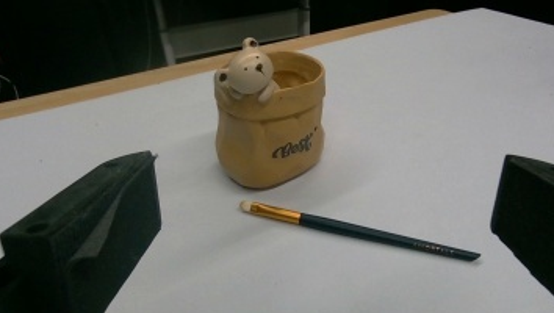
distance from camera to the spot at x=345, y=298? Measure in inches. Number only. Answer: 7.2
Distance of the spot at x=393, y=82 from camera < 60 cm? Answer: Yes.
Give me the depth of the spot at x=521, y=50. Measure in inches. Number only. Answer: 17.3
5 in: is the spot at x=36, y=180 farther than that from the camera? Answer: Yes.
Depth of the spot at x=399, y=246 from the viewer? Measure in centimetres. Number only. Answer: 20.6
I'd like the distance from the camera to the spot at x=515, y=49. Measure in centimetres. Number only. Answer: 44.7
